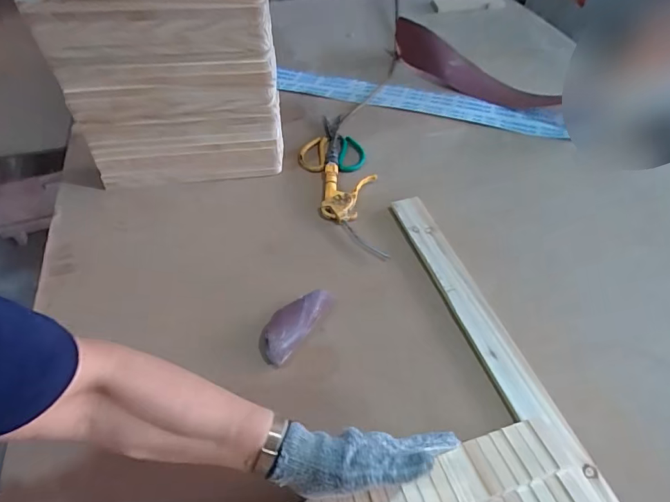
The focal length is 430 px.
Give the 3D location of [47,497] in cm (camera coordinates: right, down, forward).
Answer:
(-28.9, 24.9, 44.6)

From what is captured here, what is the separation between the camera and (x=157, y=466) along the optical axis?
46.1 cm

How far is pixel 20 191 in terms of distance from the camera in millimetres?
1441

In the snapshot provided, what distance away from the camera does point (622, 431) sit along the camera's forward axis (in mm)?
492

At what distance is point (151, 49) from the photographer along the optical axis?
61.0 cm

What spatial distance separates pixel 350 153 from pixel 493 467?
618 millimetres

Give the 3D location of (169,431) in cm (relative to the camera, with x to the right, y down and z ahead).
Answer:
(-13.7, 14.9, 36.3)

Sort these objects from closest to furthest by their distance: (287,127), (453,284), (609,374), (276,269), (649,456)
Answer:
(649,456), (609,374), (453,284), (276,269), (287,127)

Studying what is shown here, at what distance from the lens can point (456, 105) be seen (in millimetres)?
996

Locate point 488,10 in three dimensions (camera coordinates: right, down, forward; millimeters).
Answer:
(480, -750, 1340)

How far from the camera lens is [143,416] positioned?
356 mm

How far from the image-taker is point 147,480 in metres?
0.455

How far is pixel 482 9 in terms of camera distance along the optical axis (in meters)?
1.344

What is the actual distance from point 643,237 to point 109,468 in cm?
81.8

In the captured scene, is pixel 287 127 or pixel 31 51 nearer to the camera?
pixel 287 127

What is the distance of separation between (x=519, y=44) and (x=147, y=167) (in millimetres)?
1154

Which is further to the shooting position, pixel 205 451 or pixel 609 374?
pixel 609 374

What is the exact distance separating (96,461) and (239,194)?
0.477m

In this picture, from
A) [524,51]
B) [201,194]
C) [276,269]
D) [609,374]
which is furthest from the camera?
[524,51]

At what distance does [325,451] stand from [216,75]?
1.778 ft

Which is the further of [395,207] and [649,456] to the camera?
[395,207]

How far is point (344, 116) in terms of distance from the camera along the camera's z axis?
0.947 metres

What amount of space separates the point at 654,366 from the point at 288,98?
0.850 meters
